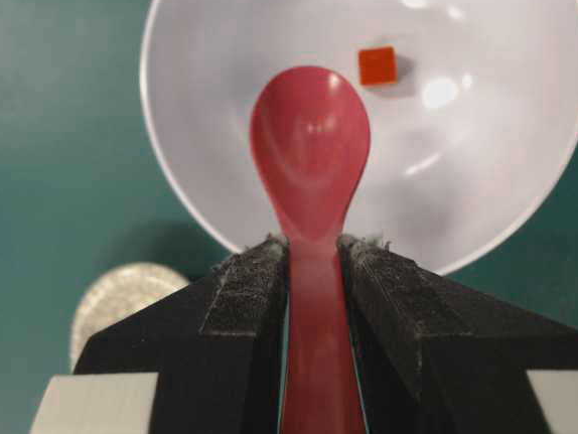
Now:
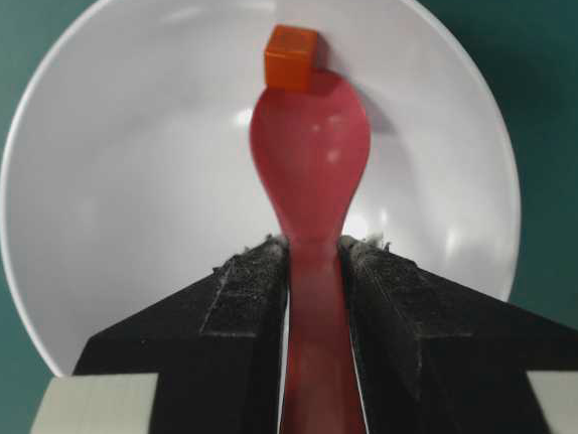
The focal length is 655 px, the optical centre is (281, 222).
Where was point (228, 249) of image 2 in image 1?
hidden
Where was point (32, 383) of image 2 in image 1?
[98, 224]
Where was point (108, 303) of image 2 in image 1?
[200, 135]
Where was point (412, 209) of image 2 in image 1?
[471, 105]
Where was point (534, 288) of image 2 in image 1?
[560, 201]
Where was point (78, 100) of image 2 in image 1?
out of view
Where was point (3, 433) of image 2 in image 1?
[62, 266]
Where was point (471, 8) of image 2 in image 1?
out of view
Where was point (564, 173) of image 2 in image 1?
out of view
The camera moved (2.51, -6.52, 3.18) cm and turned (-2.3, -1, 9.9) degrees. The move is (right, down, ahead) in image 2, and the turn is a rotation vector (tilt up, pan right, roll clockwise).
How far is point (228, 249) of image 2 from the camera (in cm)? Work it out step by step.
In image 1: hidden, so can't triangulate
Depth by eye ≈ 24.4 cm
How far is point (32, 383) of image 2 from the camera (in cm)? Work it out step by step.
In image 1: (98, 224)
Lens distortion: small
With the camera's turn undone = (98, 224) rotated by (2.3, 1, -9.9) degrees = (111, 228)
Disparity in y = 228 - 383 = -155 px
Pixels from centre = 228 - 222 = 6 px
Depth = (focal length * move down - pixels from centre * move ahead) / disparity = (655 * (-6.52) - 6 * 3.18) / (-155) = (-4270.6 - 19.08) / (-155) = -4289.68 / (-155) = 27.7 cm
